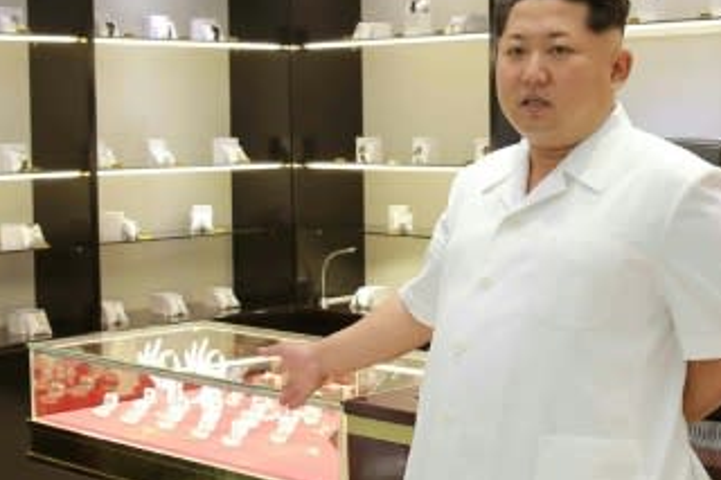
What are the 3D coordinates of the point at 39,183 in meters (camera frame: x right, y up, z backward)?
(-1.32, 0.23, -5.84)

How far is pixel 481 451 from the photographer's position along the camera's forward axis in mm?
1944

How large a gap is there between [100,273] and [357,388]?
3.14m

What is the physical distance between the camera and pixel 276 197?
653 centimetres

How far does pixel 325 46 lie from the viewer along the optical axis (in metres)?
6.38

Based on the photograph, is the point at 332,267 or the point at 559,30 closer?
the point at 559,30

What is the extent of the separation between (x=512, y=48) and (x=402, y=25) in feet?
14.8

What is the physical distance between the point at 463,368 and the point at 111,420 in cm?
192

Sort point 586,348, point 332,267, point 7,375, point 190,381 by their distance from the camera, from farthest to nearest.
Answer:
point 332,267 > point 7,375 > point 190,381 > point 586,348

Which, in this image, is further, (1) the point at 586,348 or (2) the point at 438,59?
(2) the point at 438,59

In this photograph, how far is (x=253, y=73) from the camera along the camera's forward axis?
258 inches

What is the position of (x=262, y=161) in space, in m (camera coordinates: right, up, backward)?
(-0.45, 0.37, -6.53)

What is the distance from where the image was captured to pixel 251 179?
6.55 m

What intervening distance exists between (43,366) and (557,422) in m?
2.28

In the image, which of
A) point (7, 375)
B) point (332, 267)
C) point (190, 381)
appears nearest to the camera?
point (190, 381)

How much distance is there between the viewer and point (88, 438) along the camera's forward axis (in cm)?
372

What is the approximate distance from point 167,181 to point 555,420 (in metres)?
4.74

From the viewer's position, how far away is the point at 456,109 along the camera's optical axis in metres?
6.24

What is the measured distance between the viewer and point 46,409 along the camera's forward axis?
12.7 feet

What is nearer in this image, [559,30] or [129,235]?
[559,30]

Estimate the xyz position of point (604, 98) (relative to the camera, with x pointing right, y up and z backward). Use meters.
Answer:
(0.36, 0.21, -2.00)

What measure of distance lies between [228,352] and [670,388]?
1.70 m

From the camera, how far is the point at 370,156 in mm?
6268
